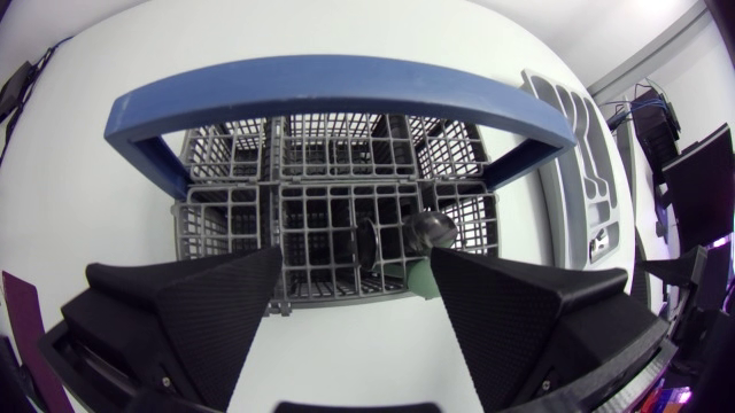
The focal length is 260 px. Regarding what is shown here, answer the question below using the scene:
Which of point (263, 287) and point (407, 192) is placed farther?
point (407, 192)

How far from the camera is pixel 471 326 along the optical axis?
7.1 centimetres

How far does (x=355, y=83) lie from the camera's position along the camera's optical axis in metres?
0.063

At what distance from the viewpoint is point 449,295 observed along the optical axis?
0.090 meters

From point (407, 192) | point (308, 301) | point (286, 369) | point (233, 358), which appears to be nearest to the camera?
point (233, 358)

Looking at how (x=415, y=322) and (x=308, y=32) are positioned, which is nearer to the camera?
(x=415, y=322)

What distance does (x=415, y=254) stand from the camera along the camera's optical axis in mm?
155

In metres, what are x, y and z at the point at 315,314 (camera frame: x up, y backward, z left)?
(-0.130, -0.241, 0.042)

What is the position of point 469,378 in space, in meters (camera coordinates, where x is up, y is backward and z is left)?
(-0.249, -0.248, -0.146)

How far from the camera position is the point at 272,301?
0.131 meters

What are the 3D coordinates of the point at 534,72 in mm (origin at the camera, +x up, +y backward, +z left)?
(202, -347, -313)

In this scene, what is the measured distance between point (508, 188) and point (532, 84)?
187 millimetres

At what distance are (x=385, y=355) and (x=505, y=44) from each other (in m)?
0.621

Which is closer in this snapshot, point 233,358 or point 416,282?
point 233,358

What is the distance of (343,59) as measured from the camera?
0.065m

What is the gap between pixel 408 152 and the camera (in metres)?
0.177

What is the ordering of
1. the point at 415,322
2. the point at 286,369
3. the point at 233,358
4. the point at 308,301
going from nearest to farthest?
the point at 233,358, the point at 308,301, the point at 286,369, the point at 415,322

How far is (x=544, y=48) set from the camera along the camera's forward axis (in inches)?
19.87

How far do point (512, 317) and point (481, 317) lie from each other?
17 millimetres

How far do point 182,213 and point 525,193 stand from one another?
1.371 ft

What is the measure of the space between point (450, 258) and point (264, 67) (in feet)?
0.291

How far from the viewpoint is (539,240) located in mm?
323

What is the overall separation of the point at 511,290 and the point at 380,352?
244 millimetres
